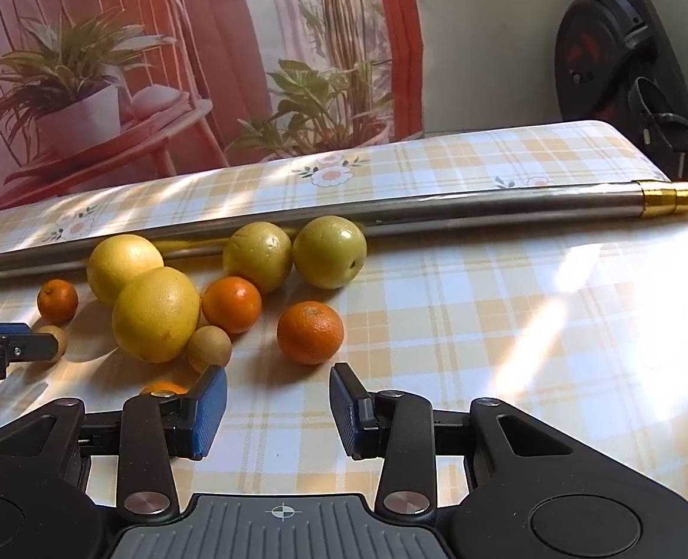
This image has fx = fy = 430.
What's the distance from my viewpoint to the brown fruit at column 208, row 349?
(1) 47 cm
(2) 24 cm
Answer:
(2)
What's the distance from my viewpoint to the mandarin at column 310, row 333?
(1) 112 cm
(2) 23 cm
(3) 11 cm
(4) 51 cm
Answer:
(2)
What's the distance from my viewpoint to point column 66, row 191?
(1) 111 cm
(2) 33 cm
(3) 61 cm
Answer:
(3)
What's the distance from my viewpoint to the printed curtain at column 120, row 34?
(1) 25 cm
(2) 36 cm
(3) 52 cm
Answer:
(3)
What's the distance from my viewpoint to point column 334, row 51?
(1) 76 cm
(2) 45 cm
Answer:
(1)
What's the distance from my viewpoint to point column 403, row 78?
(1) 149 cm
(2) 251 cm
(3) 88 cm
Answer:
(3)
